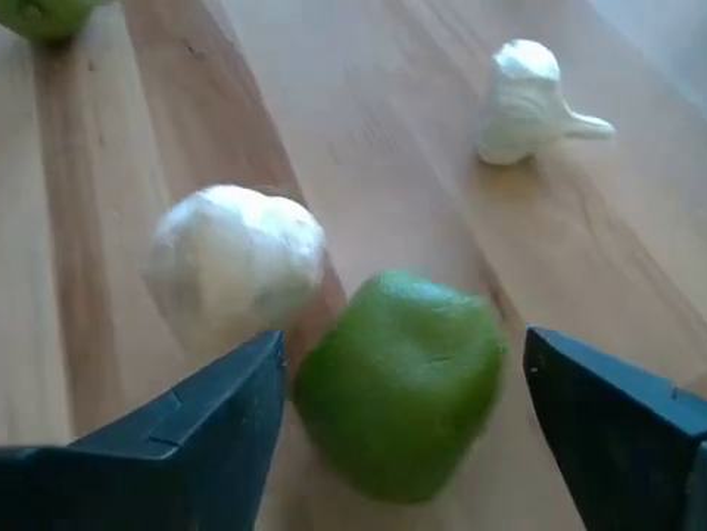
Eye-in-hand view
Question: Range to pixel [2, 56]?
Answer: 220 millimeters

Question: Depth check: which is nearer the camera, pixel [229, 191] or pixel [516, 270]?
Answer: pixel [229, 191]

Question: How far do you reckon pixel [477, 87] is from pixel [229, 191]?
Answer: 104 millimeters

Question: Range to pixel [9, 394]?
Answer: 147 millimeters

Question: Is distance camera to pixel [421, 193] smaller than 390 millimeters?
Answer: yes

